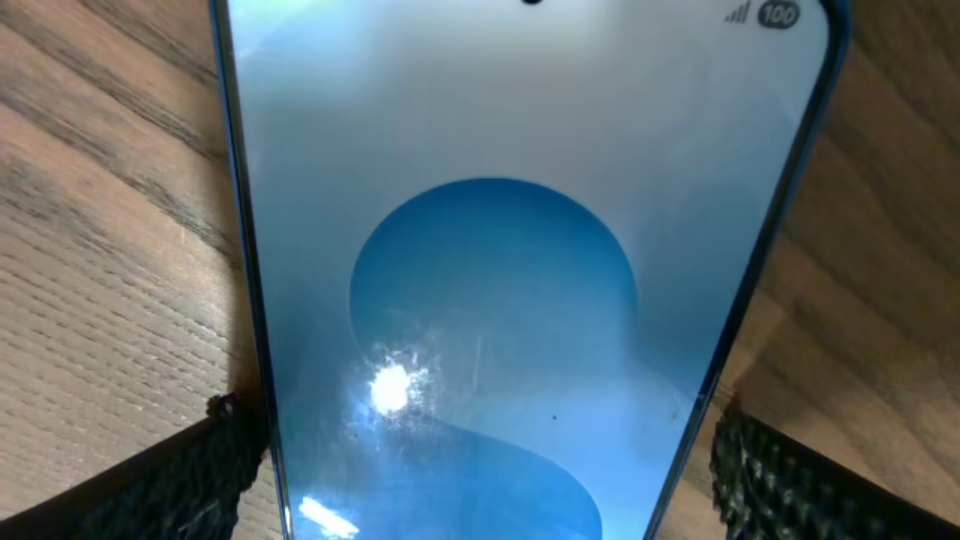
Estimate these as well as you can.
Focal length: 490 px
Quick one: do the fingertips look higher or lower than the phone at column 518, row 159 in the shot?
Lower.

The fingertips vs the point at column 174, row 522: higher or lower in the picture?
Higher.

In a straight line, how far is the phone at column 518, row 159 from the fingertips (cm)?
5.7 centimeters.

